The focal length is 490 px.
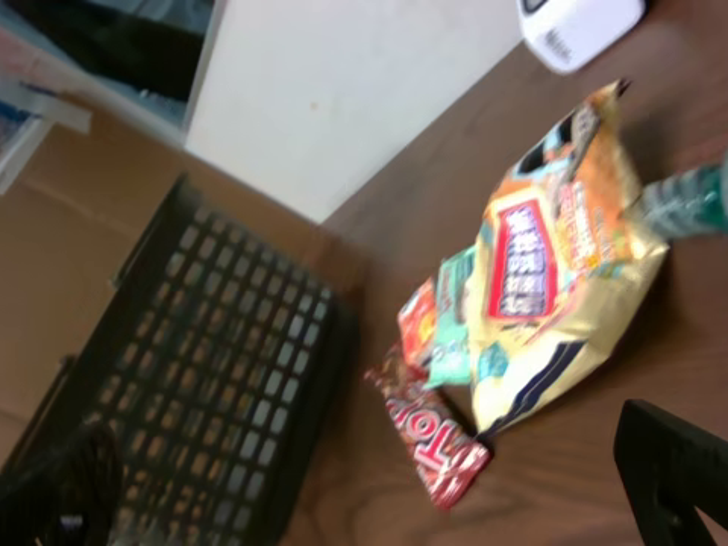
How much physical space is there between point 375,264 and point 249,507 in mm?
334

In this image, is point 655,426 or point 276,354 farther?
point 276,354

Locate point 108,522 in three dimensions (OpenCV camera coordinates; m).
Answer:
(-0.047, 0.046, 0.089)

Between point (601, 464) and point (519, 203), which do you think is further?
point (519, 203)

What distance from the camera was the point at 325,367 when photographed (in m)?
0.61

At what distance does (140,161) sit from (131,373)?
65.2cm

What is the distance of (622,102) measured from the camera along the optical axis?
0.37m

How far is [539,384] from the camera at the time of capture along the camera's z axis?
24.7cm

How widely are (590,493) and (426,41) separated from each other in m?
0.58

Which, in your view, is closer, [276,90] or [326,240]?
[276,90]

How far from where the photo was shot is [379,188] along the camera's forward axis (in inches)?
33.15

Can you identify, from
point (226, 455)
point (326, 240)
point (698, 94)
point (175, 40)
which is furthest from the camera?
point (326, 240)

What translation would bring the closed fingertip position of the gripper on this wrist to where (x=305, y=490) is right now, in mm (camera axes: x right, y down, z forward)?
(-62, 204, 444)

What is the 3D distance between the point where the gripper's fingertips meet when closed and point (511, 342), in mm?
217

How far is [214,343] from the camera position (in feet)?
1.76

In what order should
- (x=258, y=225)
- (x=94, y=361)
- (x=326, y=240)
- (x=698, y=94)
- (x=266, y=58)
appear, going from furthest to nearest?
1. (x=258, y=225)
2. (x=326, y=240)
3. (x=266, y=58)
4. (x=94, y=361)
5. (x=698, y=94)

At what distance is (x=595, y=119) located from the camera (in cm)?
28.6

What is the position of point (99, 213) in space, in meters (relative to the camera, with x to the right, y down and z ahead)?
(-0.512, -0.116, 0.936)

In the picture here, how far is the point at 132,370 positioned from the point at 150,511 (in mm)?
137

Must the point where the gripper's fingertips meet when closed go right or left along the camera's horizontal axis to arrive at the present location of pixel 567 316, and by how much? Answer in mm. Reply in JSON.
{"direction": "right", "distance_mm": 103}

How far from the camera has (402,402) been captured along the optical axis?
40.1cm

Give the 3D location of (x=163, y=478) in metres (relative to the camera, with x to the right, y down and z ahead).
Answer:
(-0.200, 0.204, 0.484)

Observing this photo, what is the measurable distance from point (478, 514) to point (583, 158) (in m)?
0.22

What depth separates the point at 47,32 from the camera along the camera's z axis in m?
0.92

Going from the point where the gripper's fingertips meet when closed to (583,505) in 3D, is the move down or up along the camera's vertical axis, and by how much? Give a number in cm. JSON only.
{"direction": "down", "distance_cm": 8.2}

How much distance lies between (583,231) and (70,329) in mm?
882

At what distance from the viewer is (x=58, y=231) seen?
35.26 inches
